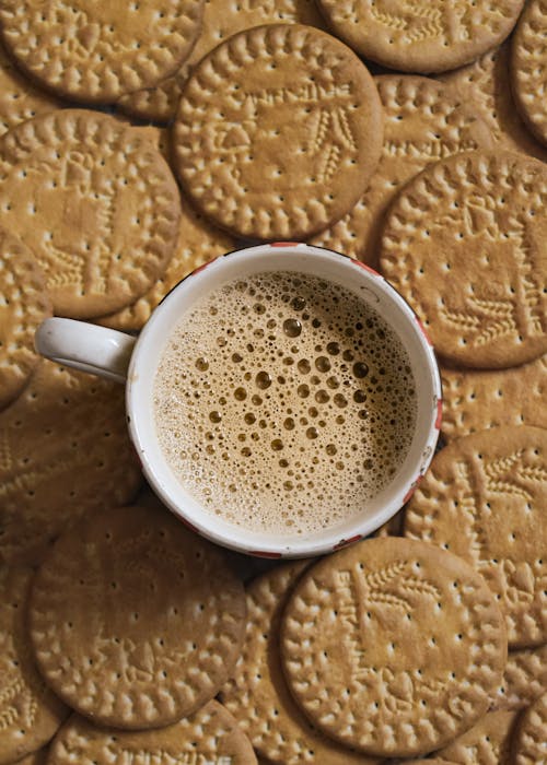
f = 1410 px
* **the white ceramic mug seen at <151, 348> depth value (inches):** 14.9
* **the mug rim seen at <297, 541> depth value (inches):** 14.9
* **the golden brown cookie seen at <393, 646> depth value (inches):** 16.1
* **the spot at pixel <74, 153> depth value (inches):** 16.7
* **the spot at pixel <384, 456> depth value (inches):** 15.4
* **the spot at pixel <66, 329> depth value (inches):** 14.3
